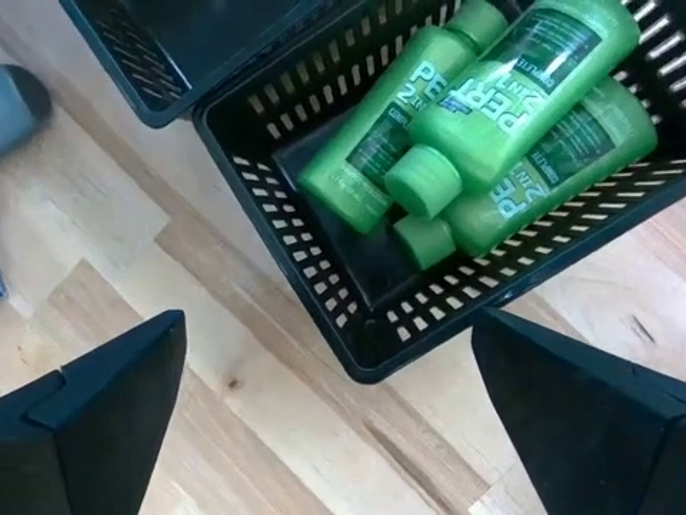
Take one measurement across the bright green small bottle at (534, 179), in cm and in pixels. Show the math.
True span ≈ 9.6 cm
Edges: (416, 261), (641, 106)
Span in the image = sqrt((641 - 416)^2 + (261 - 106)^2) = 273 px
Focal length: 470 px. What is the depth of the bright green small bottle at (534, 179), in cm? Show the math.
Depth = focal length * true span / span in the image = 470 * 9.6 / 273 = 16.5 cm
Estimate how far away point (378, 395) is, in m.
0.205
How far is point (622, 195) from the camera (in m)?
0.156
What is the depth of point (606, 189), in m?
0.169
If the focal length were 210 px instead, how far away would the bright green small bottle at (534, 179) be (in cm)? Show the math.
Depth = focal length * true span / span in the image = 210 * 9.6 / 273 = 7.4 cm
